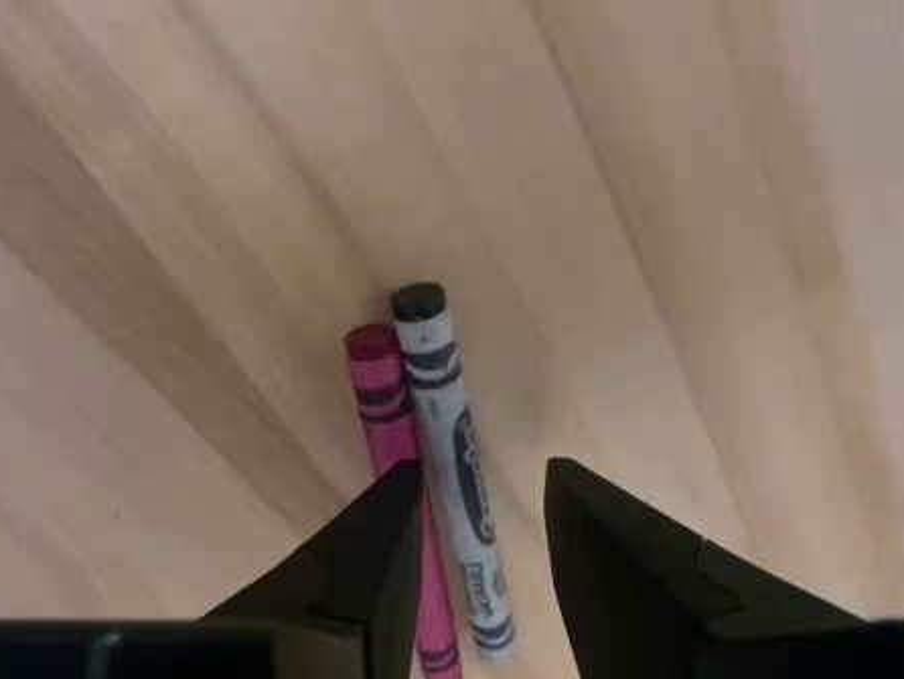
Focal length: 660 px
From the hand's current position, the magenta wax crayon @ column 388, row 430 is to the left.
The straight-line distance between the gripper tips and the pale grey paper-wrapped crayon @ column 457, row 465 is 0.2 in.
